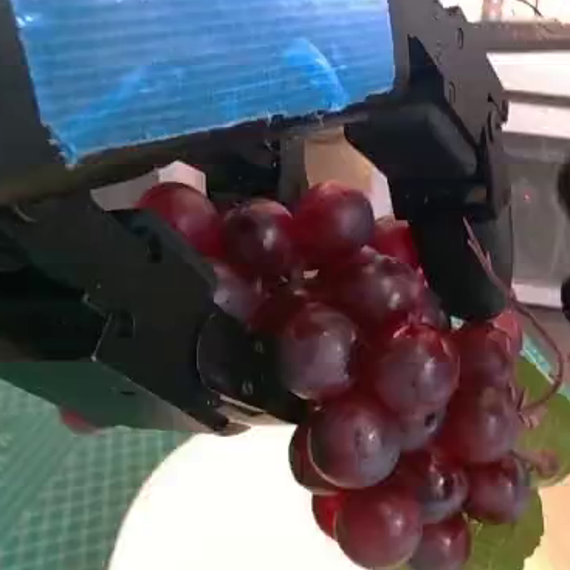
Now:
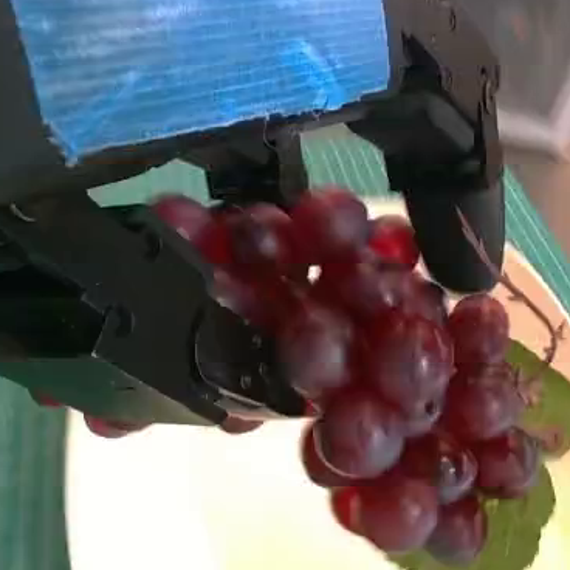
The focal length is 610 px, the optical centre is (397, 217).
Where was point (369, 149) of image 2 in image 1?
hidden
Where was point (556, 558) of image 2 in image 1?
out of view
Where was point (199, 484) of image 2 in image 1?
out of view
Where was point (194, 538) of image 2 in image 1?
out of view
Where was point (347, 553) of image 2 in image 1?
out of view
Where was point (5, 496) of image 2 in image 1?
out of view
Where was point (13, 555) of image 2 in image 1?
out of view
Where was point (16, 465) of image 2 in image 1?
out of view
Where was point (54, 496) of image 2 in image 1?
out of view
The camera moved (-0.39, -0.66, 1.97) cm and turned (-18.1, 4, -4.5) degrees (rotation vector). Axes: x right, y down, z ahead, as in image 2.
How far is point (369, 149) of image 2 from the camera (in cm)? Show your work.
In image 1: hidden, so can't triangulate
Depth by eye ~ 47.4 cm
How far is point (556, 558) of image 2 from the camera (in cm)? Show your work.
In image 1: out of view, so can't triangulate
Depth by eye ~ 26.6 cm
